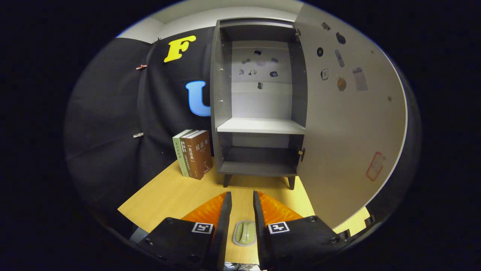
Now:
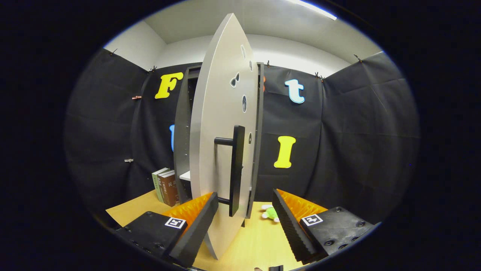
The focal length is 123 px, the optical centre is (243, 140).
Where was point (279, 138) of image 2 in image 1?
hidden
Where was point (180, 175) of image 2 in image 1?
[218, 127]
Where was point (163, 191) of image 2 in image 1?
[189, 158]
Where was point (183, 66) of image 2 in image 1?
[194, 30]
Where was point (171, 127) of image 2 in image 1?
[189, 85]
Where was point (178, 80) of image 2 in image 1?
[191, 42]
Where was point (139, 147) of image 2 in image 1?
[150, 117]
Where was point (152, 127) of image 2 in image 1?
[164, 91]
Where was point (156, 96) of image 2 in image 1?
[165, 60]
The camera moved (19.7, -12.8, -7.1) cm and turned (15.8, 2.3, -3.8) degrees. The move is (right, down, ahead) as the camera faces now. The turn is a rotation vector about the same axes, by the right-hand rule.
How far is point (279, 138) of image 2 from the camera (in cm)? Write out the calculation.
In image 1: hidden, so can't triangulate
Depth by eye ≈ 97.7 cm
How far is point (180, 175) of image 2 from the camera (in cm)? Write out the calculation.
In image 1: (218, 127)
Lens distortion: too large to triangulate
Depth by eye ≈ 53.9 cm
